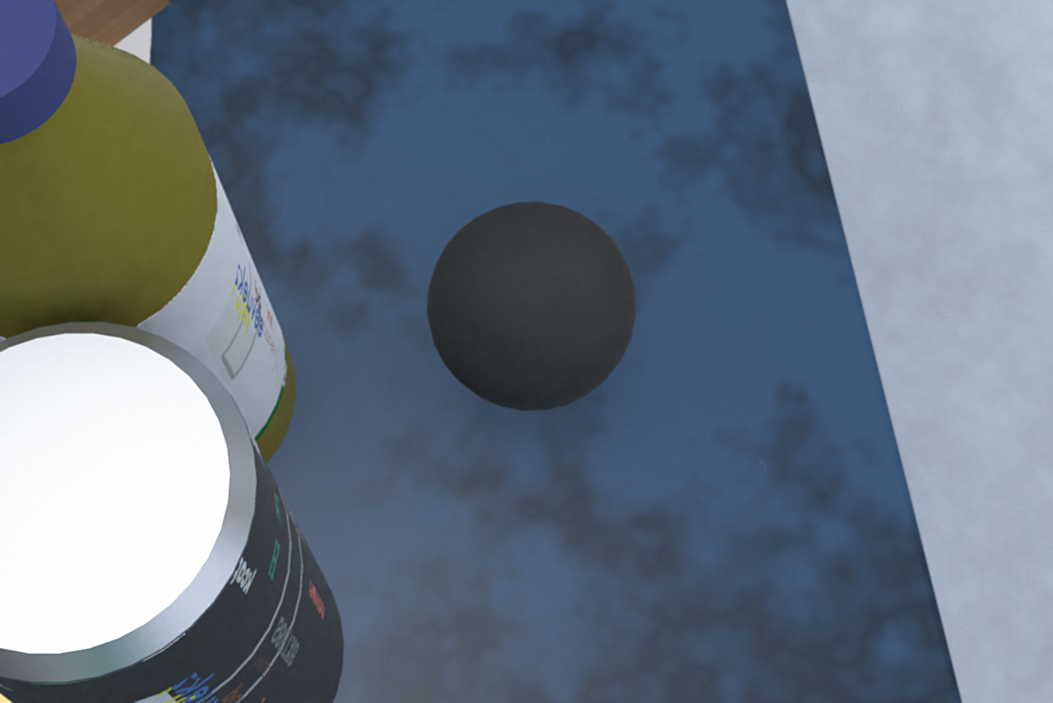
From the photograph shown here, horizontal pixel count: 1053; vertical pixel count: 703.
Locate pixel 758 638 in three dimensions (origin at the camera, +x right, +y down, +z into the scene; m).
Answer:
(0.052, 0.065, 0.450)

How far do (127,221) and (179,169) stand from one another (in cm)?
1.5

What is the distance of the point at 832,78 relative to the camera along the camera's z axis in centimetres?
129.7

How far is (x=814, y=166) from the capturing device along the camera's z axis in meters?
0.50

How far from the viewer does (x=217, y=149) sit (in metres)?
0.51

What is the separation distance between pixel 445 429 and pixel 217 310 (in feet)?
0.29

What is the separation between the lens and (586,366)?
0.44 meters

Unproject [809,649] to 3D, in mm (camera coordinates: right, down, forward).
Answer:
(64, 67, 449)

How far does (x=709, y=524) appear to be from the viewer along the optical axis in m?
0.46

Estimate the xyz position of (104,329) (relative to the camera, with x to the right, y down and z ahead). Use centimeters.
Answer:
(-7.6, -0.4, 35.5)

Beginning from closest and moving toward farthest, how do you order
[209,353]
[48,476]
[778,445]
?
[48,476], [209,353], [778,445]

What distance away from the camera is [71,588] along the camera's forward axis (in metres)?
0.34

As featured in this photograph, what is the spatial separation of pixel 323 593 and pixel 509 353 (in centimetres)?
6.6

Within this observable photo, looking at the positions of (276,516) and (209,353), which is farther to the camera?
(209,353)

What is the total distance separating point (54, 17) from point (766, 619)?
0.708 ft

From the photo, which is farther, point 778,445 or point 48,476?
point 778,445

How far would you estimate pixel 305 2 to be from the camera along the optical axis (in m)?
0.52

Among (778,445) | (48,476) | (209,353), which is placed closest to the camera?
(48,476)

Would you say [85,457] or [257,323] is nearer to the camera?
[85,457]

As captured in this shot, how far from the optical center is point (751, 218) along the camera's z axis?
0.49m

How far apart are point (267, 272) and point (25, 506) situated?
0.16m

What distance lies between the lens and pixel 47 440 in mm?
346

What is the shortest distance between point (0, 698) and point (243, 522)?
140mm
